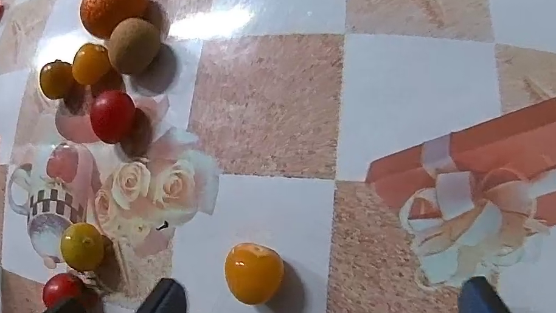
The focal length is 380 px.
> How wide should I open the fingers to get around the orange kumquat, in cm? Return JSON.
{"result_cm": 2.2}
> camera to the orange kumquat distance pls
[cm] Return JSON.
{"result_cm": 12.4}
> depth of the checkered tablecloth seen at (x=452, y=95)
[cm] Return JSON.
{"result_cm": 14.3}
